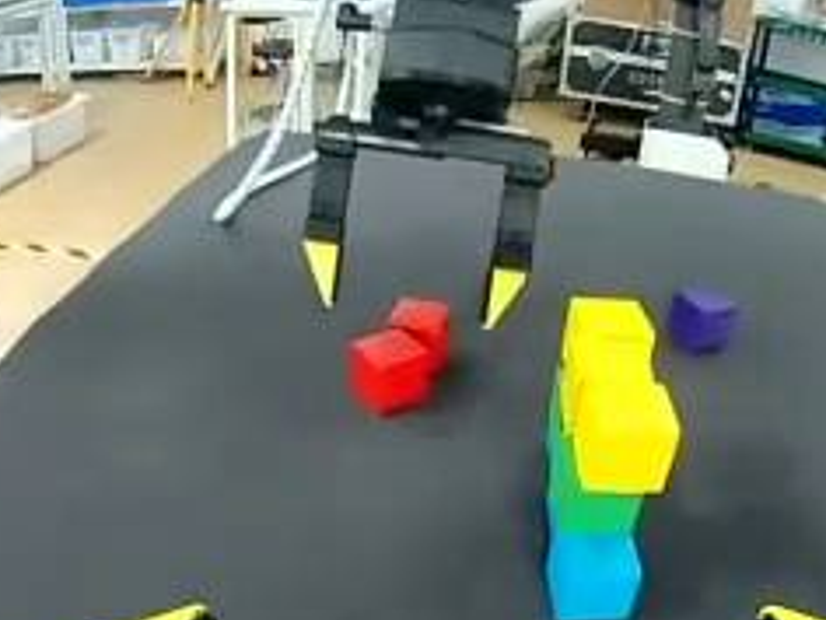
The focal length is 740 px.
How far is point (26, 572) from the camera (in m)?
0.257
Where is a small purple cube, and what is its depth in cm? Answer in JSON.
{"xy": [705, 317], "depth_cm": 45.9}
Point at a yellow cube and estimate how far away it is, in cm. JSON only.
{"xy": [624, 436], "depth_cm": 25.3}
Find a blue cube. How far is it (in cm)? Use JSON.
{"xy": [596, 576], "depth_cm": 27.3}
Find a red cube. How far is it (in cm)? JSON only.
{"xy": [393, 369], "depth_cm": 37.4}
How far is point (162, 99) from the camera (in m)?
3.591
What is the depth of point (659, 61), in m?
3.674
